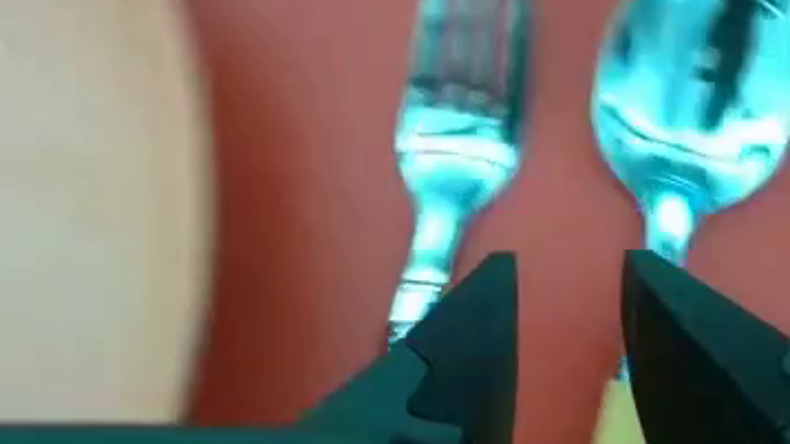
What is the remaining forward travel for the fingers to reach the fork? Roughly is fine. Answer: Roughly 5 centimeters
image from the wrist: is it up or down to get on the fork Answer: Up
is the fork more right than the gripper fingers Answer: No
